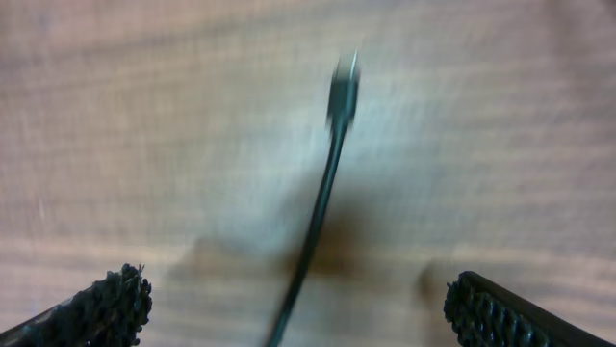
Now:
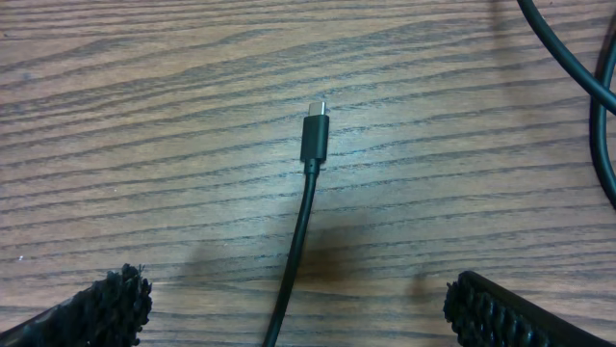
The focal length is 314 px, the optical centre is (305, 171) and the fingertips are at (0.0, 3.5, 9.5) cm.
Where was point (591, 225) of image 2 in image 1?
out of view
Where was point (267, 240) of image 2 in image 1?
[281, 224]
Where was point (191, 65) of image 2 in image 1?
[214, 13]
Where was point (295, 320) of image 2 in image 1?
[301, 318]
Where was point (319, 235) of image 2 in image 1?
[336, 220]
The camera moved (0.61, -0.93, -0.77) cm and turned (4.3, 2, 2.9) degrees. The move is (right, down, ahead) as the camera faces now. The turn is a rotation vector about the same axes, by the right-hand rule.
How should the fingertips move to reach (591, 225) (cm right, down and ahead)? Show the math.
In image 1: out of view, so can't triangulate
Depth ≈ 13.1 cm
Right of the camera ≈ 12.1 cm
Down from the camera ≈ 2.2 cm
Offset = (right, down, depth) - fingertips = (12.1, 2.2, 13.1) - (0.0, 3.5, 9.5) = (12.1, -1.3, 3.6) cm
Would closing now pinch that exact spot? no
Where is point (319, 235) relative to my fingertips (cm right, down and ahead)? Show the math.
In image 1: (336, 220)
Lens distortion: small
Corrected for the turn = (336, 220) rotated by (-4.3, -2, -2.9) degrees = (328, 243)
Parallax in x = 328 - 319 = 9 px, too small to triangulate
Depth ≈ 13.5 cm
Right of the camera = (x - centre x) × depth / focal length = (319 - 305) × 13.5 / 314 = 0.6 cm
Down from the camera = (y - centre y) × depth / focal length = (235 - 171) × 13.5 / 314 = 2.8 cm
Offset = (right, down, depth) - fingertips = (0.6, 2.8, 13.5) - (0.0, 3.5, 9.5) = (0.6, -0.7, 4.0) cm
Would closing now pinch that exact spot? no
